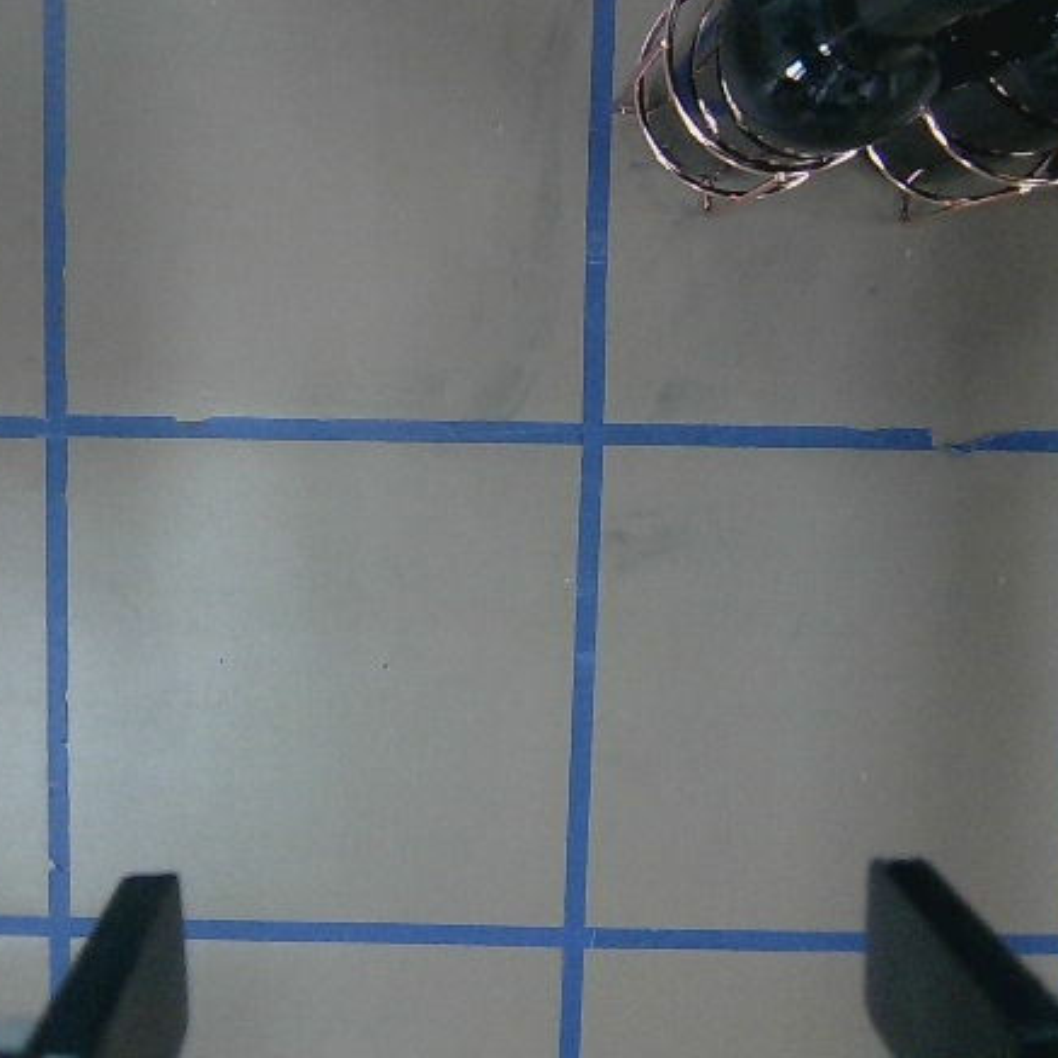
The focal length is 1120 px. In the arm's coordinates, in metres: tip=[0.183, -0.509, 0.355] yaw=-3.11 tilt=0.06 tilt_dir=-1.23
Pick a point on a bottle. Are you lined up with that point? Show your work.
Bottle: pixel (807, 64)
Going straight down, the gripper lands at: (477, 574)
Gap right in the picture: about 0.095 m
Gap up in the picture: about 0.171 m
Picture right, in the arm's axes = (cos(yaw), sin(yaw)) = (cos(-3.11), sin(-3.11)) = (-1.000, -0.032)
Picture up, in the arm's axes = (-sin(yaw), cos(yaw)) = (0.032, -1.000)
Move = gap right * picture right + gap up * picture up = 0.095 * (-1.000, -0.032) + 0.171 * (0.032, -1.000) = (-0.090, -0.174) m
Goal = tip + move = (0.183, -0.509) + (-0.090, -0.174) = (0.093, -0.683) m
Length of the move = sqrt((-0.090)^2 + (-0.174)^2) = 0.196 m
Lined up (within 0.02 m)? 0.196 >= 0.02, so no
